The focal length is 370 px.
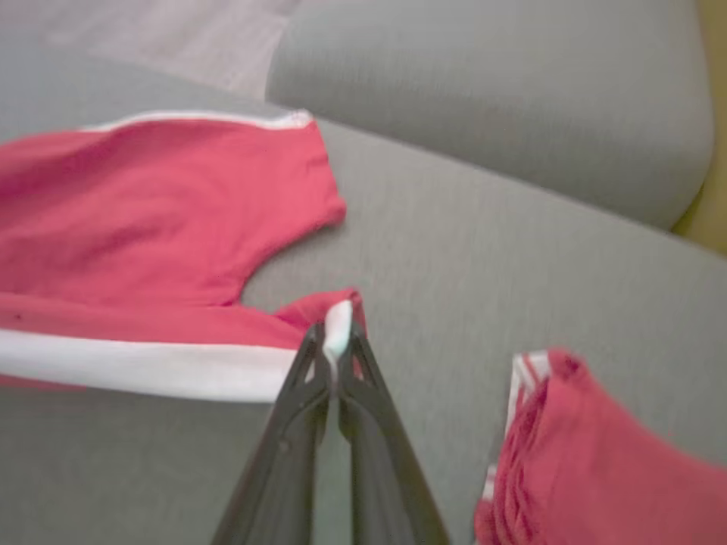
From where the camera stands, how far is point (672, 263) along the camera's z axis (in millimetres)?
320

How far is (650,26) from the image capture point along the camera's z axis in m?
0.54

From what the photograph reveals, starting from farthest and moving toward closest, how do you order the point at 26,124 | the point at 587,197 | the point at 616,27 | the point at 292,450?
the point at 616,27 → the point at 587,197 → the point at 26,124 → the point at 292,450

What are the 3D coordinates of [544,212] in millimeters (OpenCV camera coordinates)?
(151, -50, 331)

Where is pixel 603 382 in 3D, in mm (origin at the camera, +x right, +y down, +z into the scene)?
(152, 70, 243)

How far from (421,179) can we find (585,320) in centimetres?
16.7

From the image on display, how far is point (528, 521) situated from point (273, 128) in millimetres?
321

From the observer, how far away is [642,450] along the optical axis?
0.18 meters

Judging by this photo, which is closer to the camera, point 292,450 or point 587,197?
point 292,450

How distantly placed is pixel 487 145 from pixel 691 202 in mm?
257

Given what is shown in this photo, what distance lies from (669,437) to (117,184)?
1.325 feet

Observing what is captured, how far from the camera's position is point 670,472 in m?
0.18

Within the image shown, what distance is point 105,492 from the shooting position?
0.18 metres

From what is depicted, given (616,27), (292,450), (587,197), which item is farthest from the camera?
(616,27)

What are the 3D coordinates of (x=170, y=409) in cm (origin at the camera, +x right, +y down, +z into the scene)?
(-11.2, 7.9, 20.1)

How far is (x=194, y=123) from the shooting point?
0.30 m

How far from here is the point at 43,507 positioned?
0.17m

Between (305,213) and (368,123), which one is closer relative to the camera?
(305,213)

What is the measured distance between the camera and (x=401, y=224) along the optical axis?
296 millimetres

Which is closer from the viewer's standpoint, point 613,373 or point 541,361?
point 541,361

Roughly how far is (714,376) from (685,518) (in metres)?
0.13

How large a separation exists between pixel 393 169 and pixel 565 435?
0.24m

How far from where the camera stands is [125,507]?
0.18m
